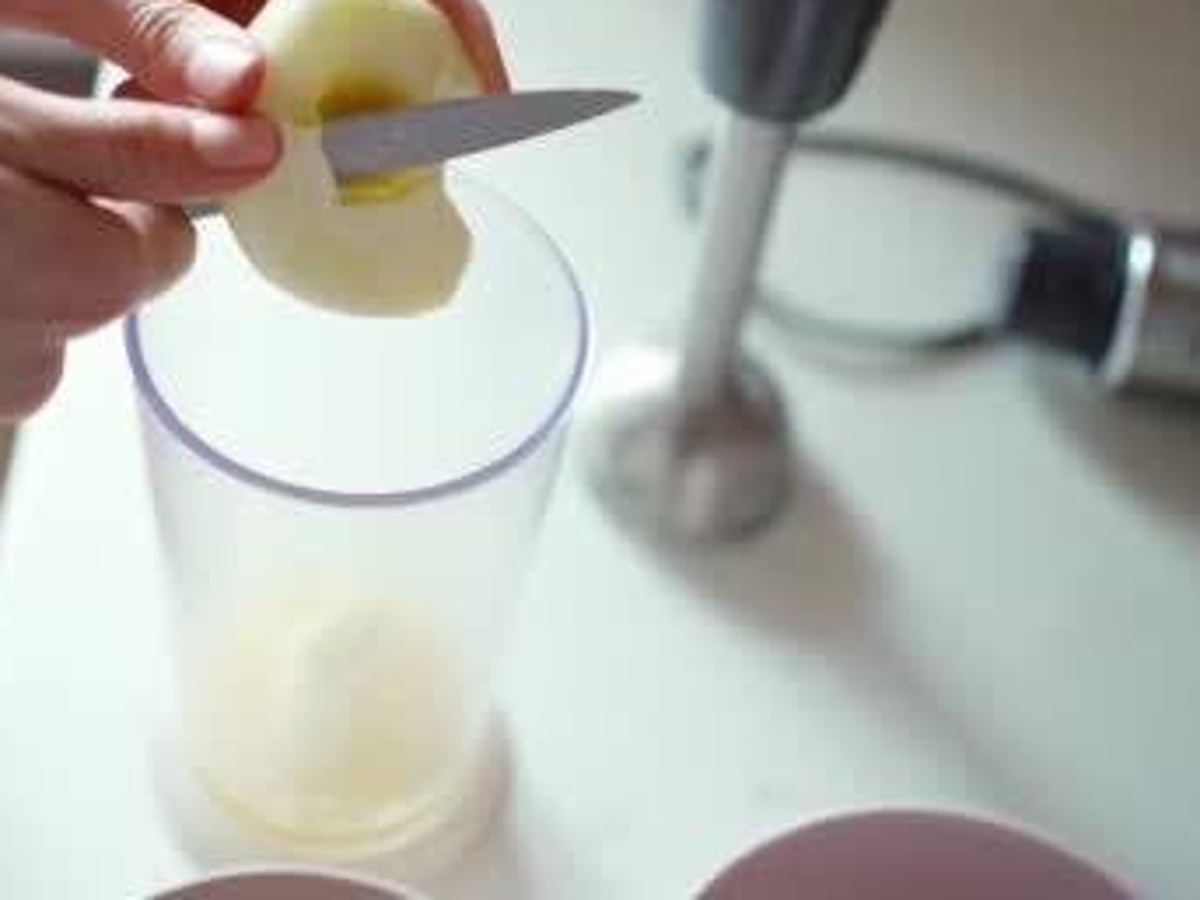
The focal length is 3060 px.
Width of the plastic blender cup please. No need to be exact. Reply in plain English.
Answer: The real-world width of the plastic blender cup is close to 83 mm.
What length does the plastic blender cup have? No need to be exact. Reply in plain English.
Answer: The longest visible dimension of the plastic blender cup is 154 mm.
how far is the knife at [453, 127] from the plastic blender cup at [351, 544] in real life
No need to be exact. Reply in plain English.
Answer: Taking depth into account, the plastic blender cup at [351, 544] and the knife at [453, 127] are 105 mm apart.
